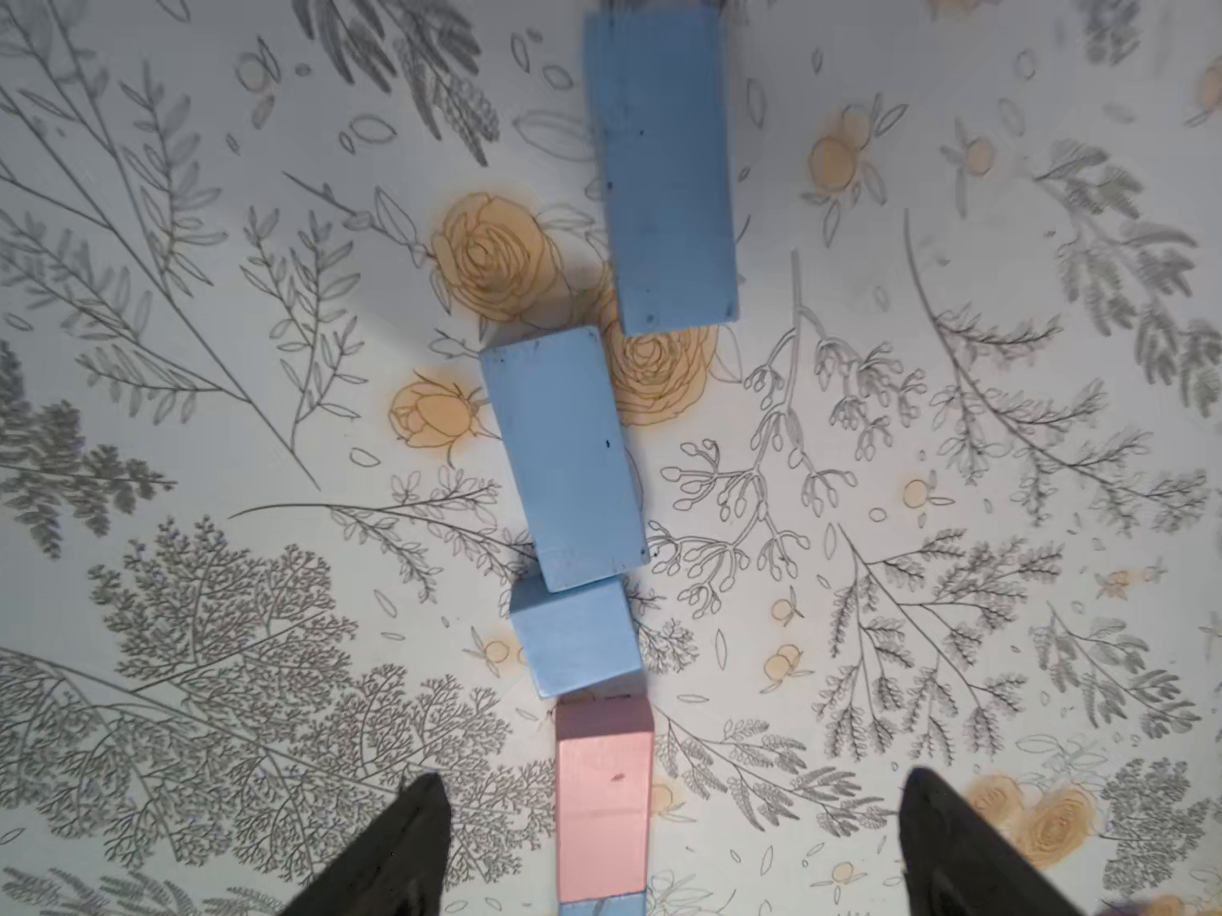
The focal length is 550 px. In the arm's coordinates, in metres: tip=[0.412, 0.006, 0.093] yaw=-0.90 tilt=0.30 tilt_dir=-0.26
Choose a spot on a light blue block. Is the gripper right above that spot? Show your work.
Light blue block: pixel (575, 631)
Going straight down, the gripper lands at: (615, 616)
Offset right in the picture: about -0.012 m
Offset up in the picture: about -0.003 m
Picture right, in the arm's axes = (cos(yaw), sin(yaw)) = (cos(-0.90), sin(-0.90)) = (0.622, -0.783)
Picture up, in the arm's axes = (-sin(yaw), cos(yaw)) = (0.783, 0.622)
Move = offset right * picture right + offset up * picture up = -0.012 * (0.622, -0.783) + (-0.003) * (0.783, 0.622) = (-0.010, 0.008) m
New position = tip + move = (0.412, 0.006) + (-0.010, 0.008) = (0.402, 0.014) m
Distance to move = sqrt((-0.010)^2 + 0.008^2) = 0.013 m
Lined up (within 0.02 m)? 0.013 < 0.02, so yes
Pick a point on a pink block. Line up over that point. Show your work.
Pink block: pixel (602, 729)
Going straight down, the gripper lands at: (615, 616)
Offset right in the picture: about -0.004 m
Offset up in the picture: about -0.036 m
Picture right, in the arm's axes = (cos(yaw), sin(yaw)) = (cos(-0.90), sin(-0.90)) = (0.622, -0.783)
Picture up, in the arm's axes = (-sin(yaw), cos(yaw)) = (0.783, 0.622)
Move = offset right * picture right + offset up * picture up = -0.004 * (0.622, -0.783) + (-0.036) * (0.783, 0.622) = (-0.031, -0.019) m
New position = tip + move = (0.412, 0.006) + (-0.031, -0.019) = (0.381, -0.013) m
Distance to move = sqrt((-0.031)^2 + (-0.019)^2) = 0.036 m
Lined up before moving (within 0.02 m)? 0.036 >= 0.02, so no
